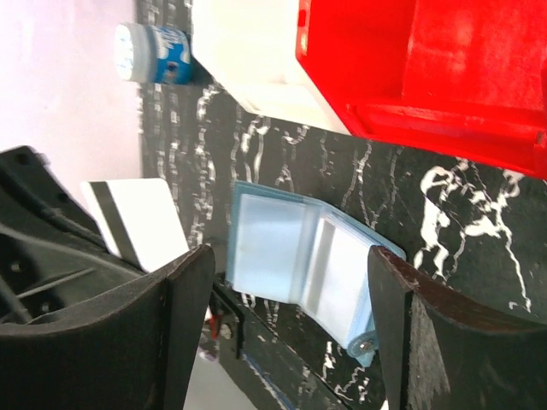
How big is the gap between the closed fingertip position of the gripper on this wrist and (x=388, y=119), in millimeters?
87

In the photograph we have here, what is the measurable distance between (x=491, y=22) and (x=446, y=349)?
0.574ft

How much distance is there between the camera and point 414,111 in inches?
6.59

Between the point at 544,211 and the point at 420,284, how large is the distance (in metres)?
0.117

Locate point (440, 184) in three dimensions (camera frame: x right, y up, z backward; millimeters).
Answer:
(99, 12, -210)

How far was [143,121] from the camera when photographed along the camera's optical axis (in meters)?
0.653

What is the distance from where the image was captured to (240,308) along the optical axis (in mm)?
451

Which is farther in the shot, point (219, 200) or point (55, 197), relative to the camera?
point (219, 200)

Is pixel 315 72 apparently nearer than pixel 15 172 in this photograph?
Yes

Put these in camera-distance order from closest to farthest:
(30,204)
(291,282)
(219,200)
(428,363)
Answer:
(428,363)
(30,204)
(291,282)
(219,200)

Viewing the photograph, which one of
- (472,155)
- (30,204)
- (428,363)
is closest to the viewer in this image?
(428,363)

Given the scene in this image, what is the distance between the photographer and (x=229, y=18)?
0.272 metres

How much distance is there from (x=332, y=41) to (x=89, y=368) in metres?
0.171

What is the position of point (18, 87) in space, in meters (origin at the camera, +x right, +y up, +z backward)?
(-0.373, 0.173, -0.579)

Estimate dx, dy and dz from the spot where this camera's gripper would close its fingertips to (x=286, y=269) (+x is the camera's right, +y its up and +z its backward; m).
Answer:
(0.006, -0.035, -0.164)

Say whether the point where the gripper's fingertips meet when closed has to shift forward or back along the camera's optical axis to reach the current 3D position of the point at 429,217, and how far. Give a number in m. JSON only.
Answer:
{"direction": "forward", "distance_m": 0.069}

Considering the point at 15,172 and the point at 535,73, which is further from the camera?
the point at 15,172

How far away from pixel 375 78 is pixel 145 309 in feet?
0.573

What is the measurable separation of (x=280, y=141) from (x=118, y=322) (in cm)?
27.2

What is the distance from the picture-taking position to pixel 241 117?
384 mm

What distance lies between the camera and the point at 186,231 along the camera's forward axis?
55.3 centimetres

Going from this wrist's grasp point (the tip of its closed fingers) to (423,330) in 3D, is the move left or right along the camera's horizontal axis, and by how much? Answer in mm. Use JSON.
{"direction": "right", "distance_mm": 27}

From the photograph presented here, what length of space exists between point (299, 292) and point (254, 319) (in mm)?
126

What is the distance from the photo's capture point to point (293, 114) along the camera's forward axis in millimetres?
258

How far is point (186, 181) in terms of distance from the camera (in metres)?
0.527

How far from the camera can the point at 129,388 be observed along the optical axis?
80mm

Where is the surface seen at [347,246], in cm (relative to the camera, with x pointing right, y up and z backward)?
(5.5, -3.0, -26.7)
